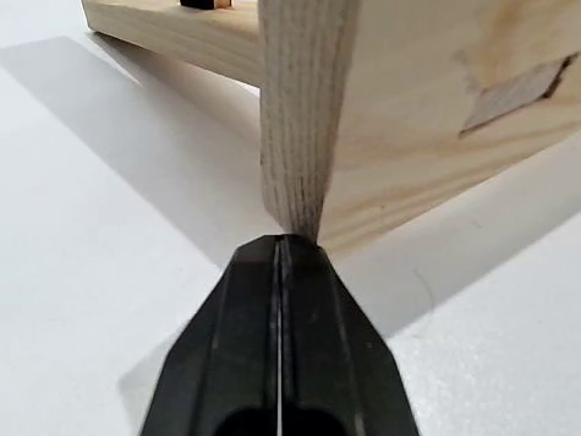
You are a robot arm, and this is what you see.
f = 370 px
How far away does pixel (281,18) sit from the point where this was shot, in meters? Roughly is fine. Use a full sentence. Relative to the camera, pixel (281,18) sits at a depth of 0.06 meters.
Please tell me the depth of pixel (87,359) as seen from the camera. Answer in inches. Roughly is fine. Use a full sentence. Pixel (87,359) is at a depth of 3 inches.
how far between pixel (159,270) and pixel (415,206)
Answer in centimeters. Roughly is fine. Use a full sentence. The Euclidean distance from pixel (159,270) to pixel (415,206) measures 8 centimeters.
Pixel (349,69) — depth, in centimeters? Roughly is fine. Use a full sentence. Pixel (349,69) sits 6 centimeters from the camera.
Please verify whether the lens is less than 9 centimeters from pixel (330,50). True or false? True.
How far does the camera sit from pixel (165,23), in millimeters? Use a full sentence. Seen from the camera, pixel (165,23) lies at a depth of 160 millimeters.
